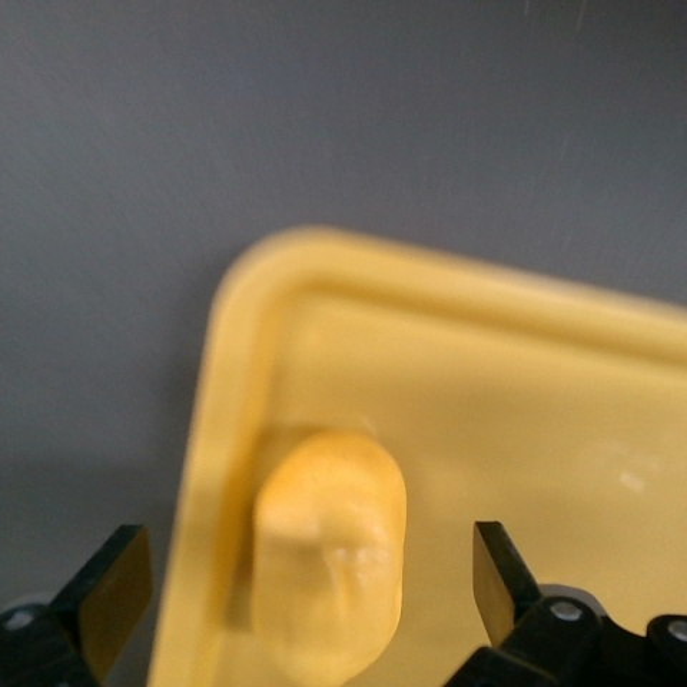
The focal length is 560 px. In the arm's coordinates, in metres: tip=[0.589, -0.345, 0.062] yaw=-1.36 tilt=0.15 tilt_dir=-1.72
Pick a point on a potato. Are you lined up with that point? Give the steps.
Potato: at (329, 553)
Going straight down, the gripper lands at: (308, 529)
Offset right in the picture: about 0.006 m
Offset up in the picture: about -0.007 m
Picture right, in the arm's axes = (cos(yaw), sin(yaw)) = (cos(-1.36), sin(-1.36)) = (0.209, -0.978)
Picture up, in the arm's axes = (-sin(yaw), cos(yaw)) = (0.978, 0.209)
Move = offset right * picture right + offset up * picture up = 0.006 * (0.209, -0.978) + (-0.007) * (0.978, 0.209) = (-0.006, -0.007) m
Goal = tip + move = (0.589, -0.345) + (-0.006, -0.007) = (0.583, -0.352) m
Distance to move = sqrt((-0.006)^2 + (-0.007)^2) = 0.009 m
Lined up (within 0.02 m)? 0.009 < 0.02, so yes
